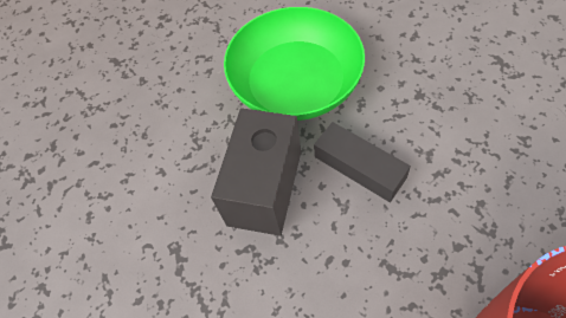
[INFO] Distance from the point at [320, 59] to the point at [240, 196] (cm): 15.5
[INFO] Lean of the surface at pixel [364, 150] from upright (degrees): 90
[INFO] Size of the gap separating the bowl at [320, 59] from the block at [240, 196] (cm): 1.0
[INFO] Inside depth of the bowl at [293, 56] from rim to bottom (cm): 2.4
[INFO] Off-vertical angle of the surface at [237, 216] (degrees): 0
